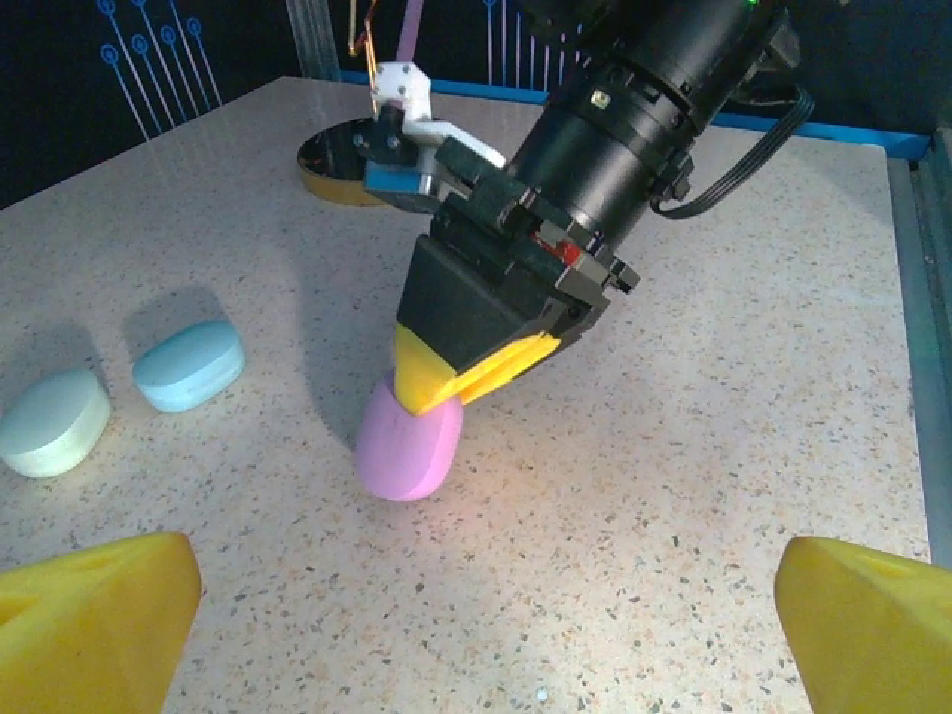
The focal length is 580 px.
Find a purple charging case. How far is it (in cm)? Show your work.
Pixel: (409, 444)
Opposite edges: (362, 432), (454, 457)
Size in the image = √((454 - 362)² + (457 - 432)²) = 95 px
Real size ≈ 4.2 cm
Distance from the camera = focal length · real size / size in the image = 580 · 4.2 / 95 = 25.6 cm
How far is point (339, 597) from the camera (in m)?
0.236
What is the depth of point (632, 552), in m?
0.245
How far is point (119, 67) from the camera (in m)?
0.578
